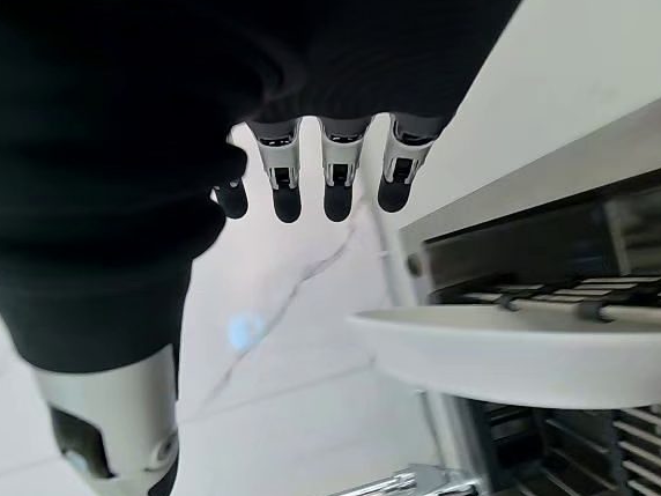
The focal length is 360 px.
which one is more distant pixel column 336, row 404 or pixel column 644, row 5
Of pixel column 336, row 404 and pixel column 644, row 5, the more remote from the camera is pixel column 336, row 404.
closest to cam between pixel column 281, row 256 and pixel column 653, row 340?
Pixel column 281, row 256 and pixel column 653, row 340 differ in depth, and the closer of them is pixel column 653, row 340.
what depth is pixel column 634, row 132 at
The camera depth at pixel column 634, row 132 is 6.3 inches.
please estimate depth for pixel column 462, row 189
Judging by eye, pixel column 462, row 189 is 13.0 inches from the camera.
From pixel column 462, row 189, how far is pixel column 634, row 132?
distance from pixel column 462, row 189 to pixel column 634, row 132 is roughly 6.7 inches
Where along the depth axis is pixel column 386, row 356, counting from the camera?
Along the camera's viewing axis, pixel column 386, row 356 is 8.2 inches out.
